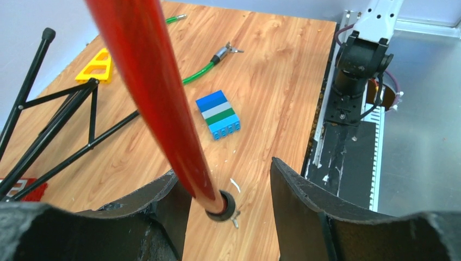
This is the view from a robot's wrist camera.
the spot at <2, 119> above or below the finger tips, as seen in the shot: above
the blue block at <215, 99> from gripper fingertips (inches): 15.2
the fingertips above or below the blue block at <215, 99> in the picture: below
